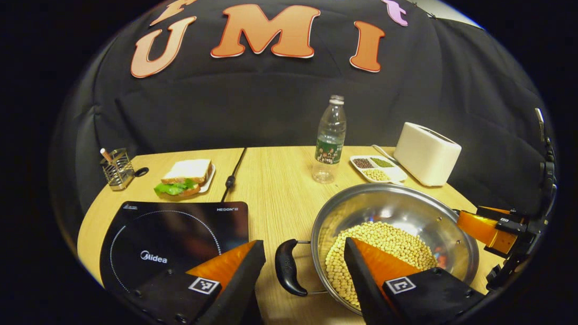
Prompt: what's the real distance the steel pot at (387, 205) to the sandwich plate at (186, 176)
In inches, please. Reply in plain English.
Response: They're about 16.3 in apart.

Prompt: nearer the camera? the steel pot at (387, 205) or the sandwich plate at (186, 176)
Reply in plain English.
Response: The steel pot, I think.

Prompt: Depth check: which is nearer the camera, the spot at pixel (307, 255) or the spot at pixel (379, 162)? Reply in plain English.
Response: That's the spot at pixel (307, 255).

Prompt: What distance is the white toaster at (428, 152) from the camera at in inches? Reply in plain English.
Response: Roughly 13.5 in.

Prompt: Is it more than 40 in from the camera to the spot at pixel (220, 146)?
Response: no

